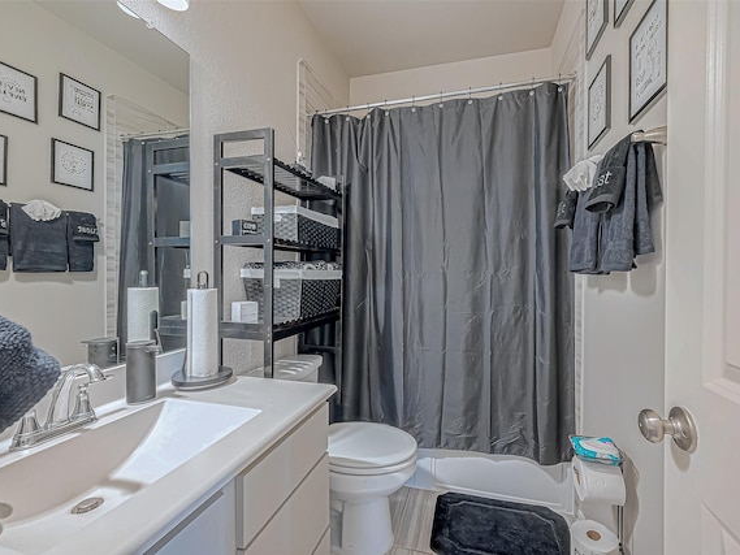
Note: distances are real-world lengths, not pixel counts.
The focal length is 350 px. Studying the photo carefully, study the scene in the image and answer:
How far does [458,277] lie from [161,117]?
4.54ft

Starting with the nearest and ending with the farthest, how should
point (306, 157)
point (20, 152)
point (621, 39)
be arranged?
point (20, 152), point (621, 39), point (306, 157)

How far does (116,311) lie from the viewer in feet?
3.20

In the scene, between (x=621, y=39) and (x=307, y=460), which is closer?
(x=307, y=460)

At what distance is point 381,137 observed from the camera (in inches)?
76.1

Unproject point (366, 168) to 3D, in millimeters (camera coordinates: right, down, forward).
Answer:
(-15, -603, 1954)

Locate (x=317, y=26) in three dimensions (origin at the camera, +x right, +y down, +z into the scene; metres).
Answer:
(-0.28, -1.39, 1.98)

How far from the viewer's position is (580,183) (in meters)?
1.16

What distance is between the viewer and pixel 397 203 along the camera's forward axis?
1.88m

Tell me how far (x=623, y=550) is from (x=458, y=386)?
86 cm

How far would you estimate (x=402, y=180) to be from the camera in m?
1.89

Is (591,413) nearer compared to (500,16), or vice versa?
(591,413)

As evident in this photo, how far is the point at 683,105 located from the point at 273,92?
1.60m

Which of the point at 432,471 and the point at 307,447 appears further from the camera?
the point at 432,471

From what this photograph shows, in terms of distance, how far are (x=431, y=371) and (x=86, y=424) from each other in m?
1.41

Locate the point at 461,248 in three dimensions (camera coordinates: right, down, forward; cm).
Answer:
(48, -15, 180)

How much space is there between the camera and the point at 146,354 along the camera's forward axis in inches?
37.0

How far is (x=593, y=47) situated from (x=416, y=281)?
123cm

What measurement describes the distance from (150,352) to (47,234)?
349mm

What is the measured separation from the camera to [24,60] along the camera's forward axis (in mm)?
786

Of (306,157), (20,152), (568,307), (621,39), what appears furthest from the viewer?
(306,157)

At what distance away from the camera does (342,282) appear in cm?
194

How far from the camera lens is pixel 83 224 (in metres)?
0.89
